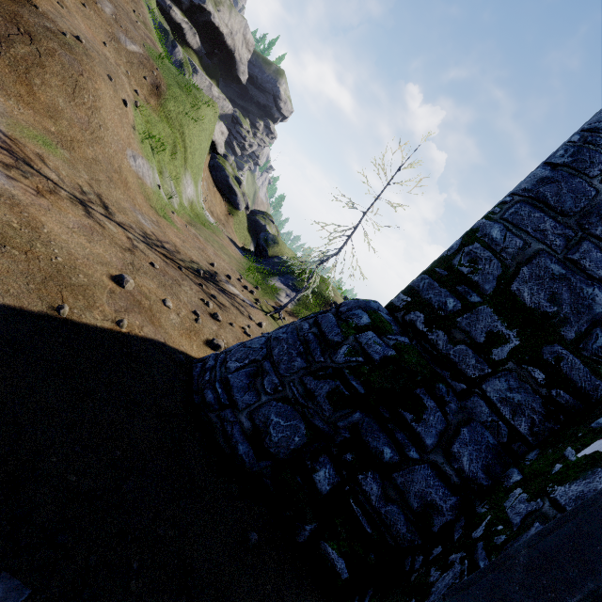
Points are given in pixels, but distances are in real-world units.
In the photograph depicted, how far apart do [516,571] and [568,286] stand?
3.68m

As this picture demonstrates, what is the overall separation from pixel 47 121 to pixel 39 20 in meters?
4.03

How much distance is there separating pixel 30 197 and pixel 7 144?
1.97 metres

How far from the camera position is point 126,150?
1111 cm

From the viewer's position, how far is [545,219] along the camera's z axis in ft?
14.0

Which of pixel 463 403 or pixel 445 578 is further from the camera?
pixel 463 403

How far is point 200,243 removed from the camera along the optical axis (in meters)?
14.0

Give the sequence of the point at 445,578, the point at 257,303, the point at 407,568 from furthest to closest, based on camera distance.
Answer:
the point at 257,303 → the point at 407,568 → the point at 445,578

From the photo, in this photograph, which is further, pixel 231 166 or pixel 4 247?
pixel 231 166

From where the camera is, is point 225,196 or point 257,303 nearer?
point 257,303

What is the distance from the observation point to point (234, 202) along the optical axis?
38938 millimetres

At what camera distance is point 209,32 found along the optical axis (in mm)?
55906

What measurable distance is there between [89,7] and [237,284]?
15.6 m

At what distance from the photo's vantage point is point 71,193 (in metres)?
6.80

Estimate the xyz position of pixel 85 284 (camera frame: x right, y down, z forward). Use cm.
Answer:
(-317, -24, 442)

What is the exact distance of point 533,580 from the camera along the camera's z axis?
1.66m

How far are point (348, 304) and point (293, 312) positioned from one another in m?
10.4

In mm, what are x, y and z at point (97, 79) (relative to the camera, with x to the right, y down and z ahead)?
(-6919, -7526, 10227)

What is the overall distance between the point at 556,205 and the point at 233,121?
82.0 metres

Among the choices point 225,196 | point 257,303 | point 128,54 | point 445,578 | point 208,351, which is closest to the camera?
point 445,578

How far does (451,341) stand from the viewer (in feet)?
14.6

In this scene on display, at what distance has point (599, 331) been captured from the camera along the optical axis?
12.4 ft

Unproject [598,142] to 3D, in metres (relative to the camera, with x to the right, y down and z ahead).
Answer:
(4.16, -2.22, 4.21)
